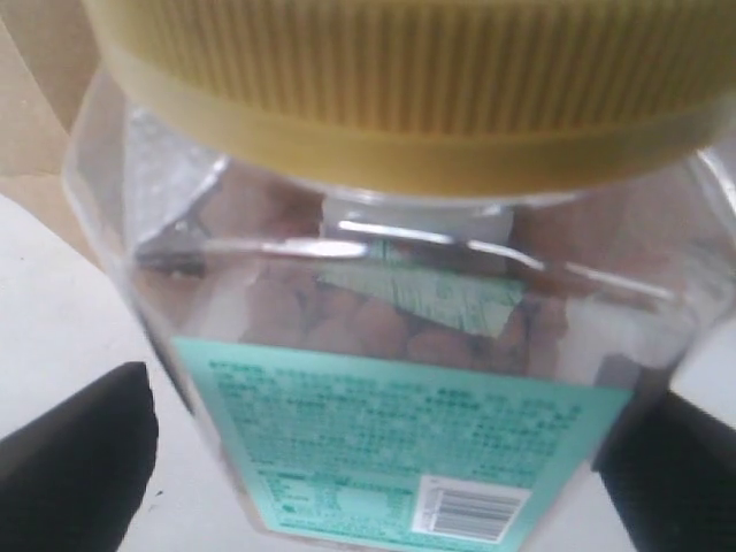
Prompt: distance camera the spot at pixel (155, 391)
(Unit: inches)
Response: 7.7 in

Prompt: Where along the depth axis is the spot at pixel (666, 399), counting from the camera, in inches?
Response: 3.8 in

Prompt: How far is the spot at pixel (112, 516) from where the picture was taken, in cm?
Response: 10.1 cm

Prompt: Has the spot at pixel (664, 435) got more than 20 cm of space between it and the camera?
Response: no

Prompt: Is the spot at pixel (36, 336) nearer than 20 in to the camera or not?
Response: yes

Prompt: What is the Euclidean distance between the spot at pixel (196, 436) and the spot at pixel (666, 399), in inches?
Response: 5.6 in

